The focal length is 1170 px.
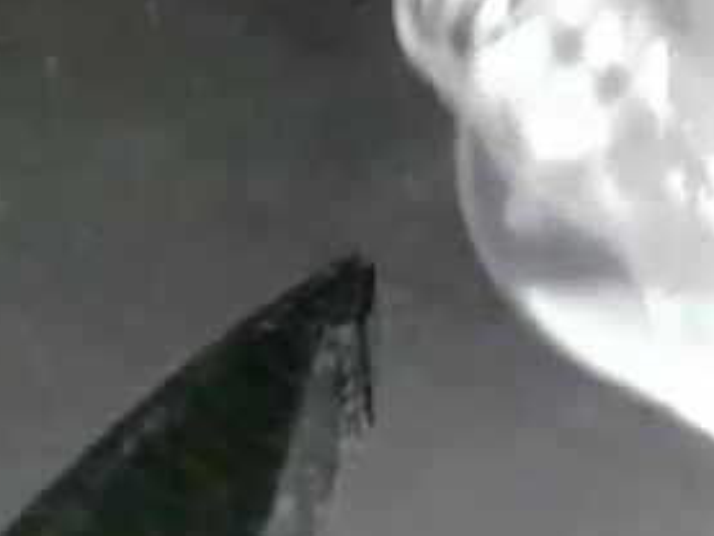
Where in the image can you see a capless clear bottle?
(704, 166)

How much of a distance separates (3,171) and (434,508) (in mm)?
126

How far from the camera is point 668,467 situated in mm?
216

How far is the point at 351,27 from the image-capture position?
0.114 meters

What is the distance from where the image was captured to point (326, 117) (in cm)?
12.6

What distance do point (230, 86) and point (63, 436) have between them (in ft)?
0.261

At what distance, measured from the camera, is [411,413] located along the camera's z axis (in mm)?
197

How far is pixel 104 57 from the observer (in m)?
0.111

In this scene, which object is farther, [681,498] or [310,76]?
[681,498]

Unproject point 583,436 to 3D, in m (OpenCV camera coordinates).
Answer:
(0.040, 0.029, 0.207)

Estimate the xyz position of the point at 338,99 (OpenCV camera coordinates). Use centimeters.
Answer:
(-0.2, -1.8, 12.4)

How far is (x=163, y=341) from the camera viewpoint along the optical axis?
161 mm

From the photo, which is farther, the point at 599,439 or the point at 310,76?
the point at 599,439

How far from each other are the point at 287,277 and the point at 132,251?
22mm

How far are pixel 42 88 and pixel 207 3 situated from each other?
18 millimetres

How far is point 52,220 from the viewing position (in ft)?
0.431

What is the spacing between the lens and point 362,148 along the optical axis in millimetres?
132

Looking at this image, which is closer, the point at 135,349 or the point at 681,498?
the point at 135,349
